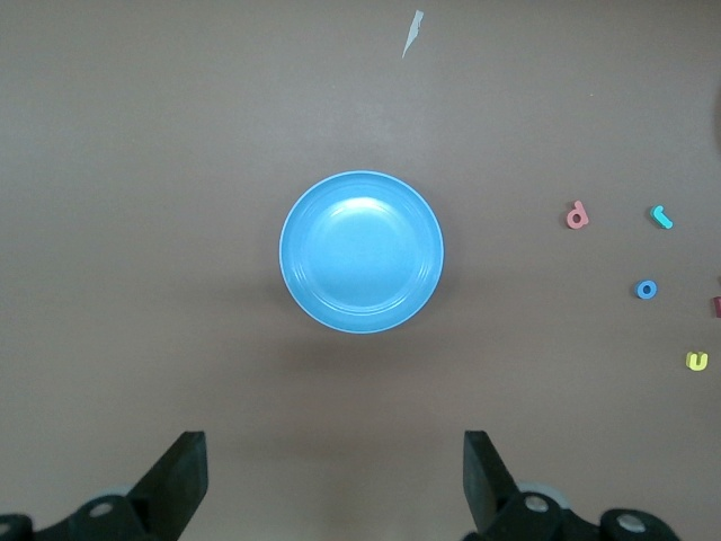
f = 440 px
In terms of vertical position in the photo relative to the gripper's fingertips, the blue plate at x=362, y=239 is further up.
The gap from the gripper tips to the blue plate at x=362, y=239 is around 395 mm.
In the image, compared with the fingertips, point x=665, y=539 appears lower.
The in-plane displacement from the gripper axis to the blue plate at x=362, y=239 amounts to 7 mm to the right and 73 mm up.
